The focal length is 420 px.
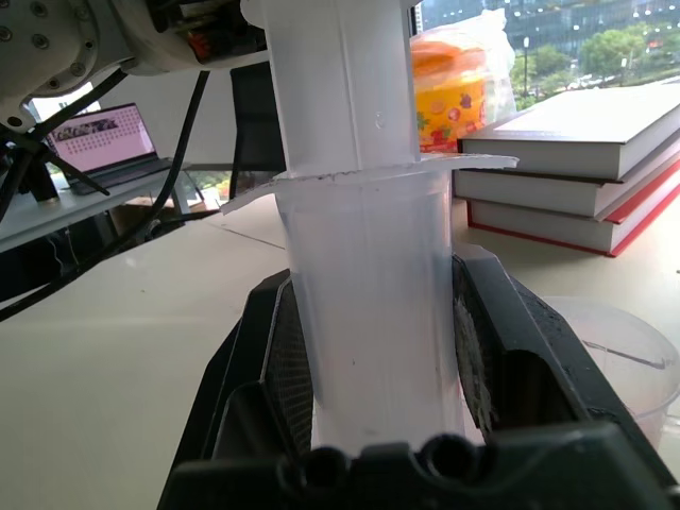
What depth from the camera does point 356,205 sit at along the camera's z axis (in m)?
0.077

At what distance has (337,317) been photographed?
0.281ft

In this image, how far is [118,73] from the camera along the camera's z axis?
200 millimetres

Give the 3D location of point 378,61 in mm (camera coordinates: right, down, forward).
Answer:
(8, -35, 76)

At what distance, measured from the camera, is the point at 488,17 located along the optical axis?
527 millimetres

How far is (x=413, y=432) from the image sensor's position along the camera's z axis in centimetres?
9.3

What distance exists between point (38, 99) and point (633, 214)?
462 millimetres

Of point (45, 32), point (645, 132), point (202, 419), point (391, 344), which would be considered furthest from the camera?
point (645, 132)

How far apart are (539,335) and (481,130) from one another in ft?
1.354

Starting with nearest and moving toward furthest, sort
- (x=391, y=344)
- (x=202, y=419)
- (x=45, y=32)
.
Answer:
(x=202, y=419), (x=391, y=344), (x=45, y=32)

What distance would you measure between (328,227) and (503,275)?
0.033 metres

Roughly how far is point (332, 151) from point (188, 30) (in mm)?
131

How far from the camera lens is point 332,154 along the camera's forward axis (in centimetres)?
8.0

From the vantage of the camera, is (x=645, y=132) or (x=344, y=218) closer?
(x=344, y=218)

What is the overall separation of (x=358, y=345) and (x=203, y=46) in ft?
0.472

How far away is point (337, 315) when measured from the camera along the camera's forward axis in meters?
0.086

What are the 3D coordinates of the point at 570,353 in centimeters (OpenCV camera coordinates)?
(3.5, 1.5, 6.2)

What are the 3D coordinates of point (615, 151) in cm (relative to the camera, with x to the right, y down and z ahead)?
(22.4, -8.2, 33.4)

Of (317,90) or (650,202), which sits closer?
(317,90)

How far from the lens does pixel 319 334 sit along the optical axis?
8.8 centimetres

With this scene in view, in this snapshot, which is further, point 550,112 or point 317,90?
point 550,112

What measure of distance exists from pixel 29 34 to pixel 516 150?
0.359 m

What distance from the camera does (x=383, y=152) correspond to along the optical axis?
0.262 feet
